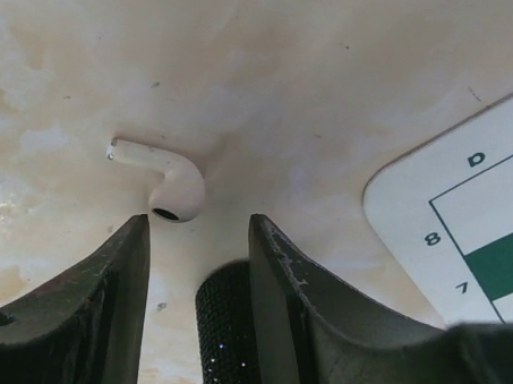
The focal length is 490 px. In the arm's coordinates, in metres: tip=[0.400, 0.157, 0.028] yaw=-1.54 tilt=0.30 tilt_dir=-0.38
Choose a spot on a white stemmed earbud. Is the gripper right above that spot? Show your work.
White stemmed earbud: pixel (177, 199)
Spot straight below the gripper: (196, 208)
Error right in the picture ≈ -0.006 m
Error up in the picture ≈ 0.004 m
Picture right, in the arm's axes = (cos(yaw), sin(yaw)) = (cos(-1.54), sin(-1.54)) = (0.031, -1.000)
Picture up, in the arm's axes = (-sin(yaw), cos(yaw)) = (1.000, 0.031)
Move = error right * picture right + error up * picture up = -0.006 * (0.031, -1.000) + 0.004 * (1.000, 0.031) = (0.004, 0.006) m
Target = tip + move = (0.400, 0.157) + (0.004, 0.006) = (0.404, 0.163) m
Distance to move = sqrt(0.004^2 + 0.006^2) = 0.007 m
Lined up (within 0.02 m)? 0.007 < 0.02, so yes
